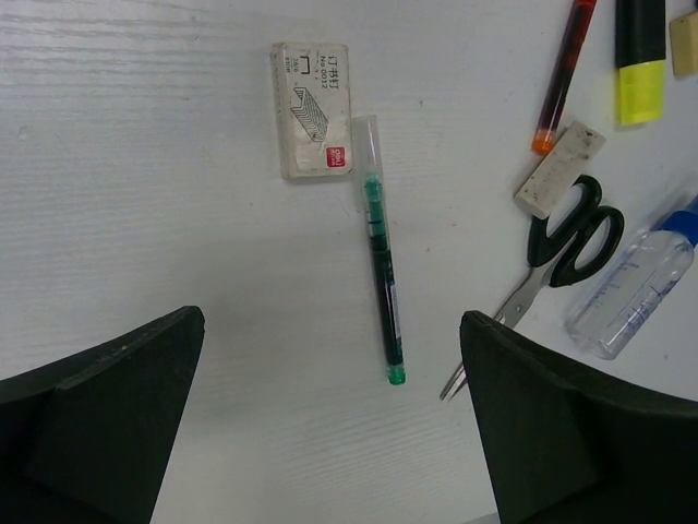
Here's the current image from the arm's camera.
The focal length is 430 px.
> Do you agree or disagree: the gripper isn't to the left of the yellow highlighter located at <640, 19> in the wrist camera image.
Disagree
> Looking at this photo, which side of the beige eraser located at <580, 144> holds the green pen located at <364, 128>, right or left?
Left
> Looking at a see-through print of this image from behind, is the green pen located at <364, 128> to the right or left of the yellow highlighter located at <640, 19>?
Right
> Taking the top-left corner as the origin, which would have the maximum y pixel coordinate, the beige eraser located at <580, 144> or the red pen located at <568, 62>?
The beige eraser
